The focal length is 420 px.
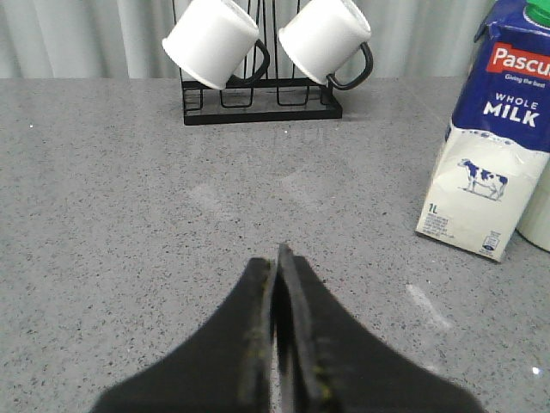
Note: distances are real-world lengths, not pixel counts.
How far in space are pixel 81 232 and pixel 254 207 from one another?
0.163 metres

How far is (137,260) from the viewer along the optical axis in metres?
0.361

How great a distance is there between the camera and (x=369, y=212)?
42.6cm

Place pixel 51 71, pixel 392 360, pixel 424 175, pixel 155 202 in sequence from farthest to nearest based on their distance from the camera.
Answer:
pixel 51 71 → pixel 424 175 → pixel 155 202 → pixel 392 360

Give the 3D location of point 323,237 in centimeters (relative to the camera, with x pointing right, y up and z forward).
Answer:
(4.5, -4.7, 39.2)

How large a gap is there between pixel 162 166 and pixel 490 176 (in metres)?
0.338

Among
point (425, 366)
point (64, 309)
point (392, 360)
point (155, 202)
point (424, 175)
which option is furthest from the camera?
point (424, 175)

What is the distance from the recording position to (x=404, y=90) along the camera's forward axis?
715 millimetres

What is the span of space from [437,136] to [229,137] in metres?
0.282

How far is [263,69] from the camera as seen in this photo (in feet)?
1.842

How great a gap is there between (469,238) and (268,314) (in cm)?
32.8

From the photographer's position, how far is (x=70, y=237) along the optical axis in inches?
15.10

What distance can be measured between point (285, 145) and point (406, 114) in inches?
8.41

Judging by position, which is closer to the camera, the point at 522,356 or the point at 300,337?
the point at 300,337

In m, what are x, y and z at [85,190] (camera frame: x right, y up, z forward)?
(-0.199, -0.003, 0.445)

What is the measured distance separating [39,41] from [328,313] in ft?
2.474

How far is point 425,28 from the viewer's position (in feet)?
2.472

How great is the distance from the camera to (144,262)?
35.9 centimetres

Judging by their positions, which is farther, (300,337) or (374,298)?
(374,298)

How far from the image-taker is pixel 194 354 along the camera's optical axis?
69mm

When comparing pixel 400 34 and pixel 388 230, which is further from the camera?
pixel 400 34

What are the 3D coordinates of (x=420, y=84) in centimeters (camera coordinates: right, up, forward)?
(25.3, 17.9, 74.0)

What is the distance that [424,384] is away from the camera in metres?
0.062
